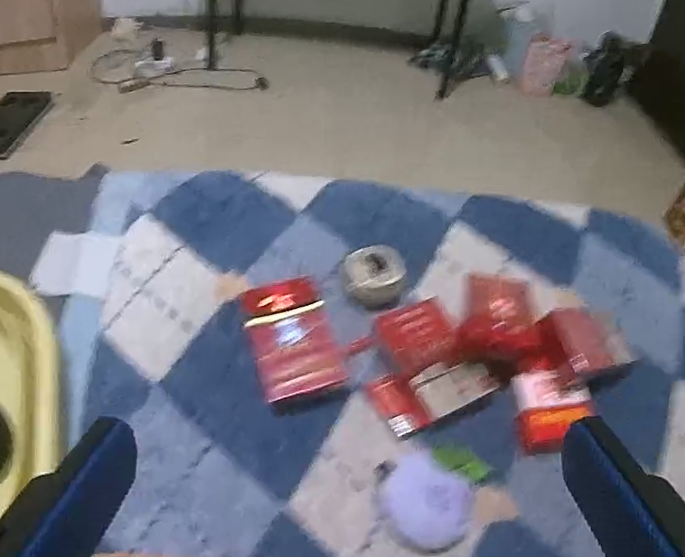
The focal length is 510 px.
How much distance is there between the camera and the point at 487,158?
155.9 cm

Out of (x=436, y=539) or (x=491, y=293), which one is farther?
(x=491, y=293)

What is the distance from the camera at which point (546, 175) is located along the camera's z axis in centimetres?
155.3

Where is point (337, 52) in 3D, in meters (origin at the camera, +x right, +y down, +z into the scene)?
(-0.022, -0.926, 1.951)

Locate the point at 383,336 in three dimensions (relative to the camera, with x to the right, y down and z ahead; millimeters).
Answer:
(30, 43, 374)

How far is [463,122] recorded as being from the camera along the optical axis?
169.7 cm

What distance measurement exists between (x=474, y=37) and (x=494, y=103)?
432 millimetres

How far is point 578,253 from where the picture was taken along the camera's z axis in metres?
0.495

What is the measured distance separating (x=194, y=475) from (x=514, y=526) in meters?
0.223

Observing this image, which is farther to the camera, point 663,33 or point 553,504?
point 663,33

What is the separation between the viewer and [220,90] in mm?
1614

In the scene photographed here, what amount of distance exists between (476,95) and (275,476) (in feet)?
6.093

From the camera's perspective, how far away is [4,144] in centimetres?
122.8

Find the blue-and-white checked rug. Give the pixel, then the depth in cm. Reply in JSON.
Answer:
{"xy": [221, 229], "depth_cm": 45.2}

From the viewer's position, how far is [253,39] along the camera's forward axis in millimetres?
1948

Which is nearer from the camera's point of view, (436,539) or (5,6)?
(436,539)

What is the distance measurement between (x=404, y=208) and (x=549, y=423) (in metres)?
0.254

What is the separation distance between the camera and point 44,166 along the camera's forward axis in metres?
1.234
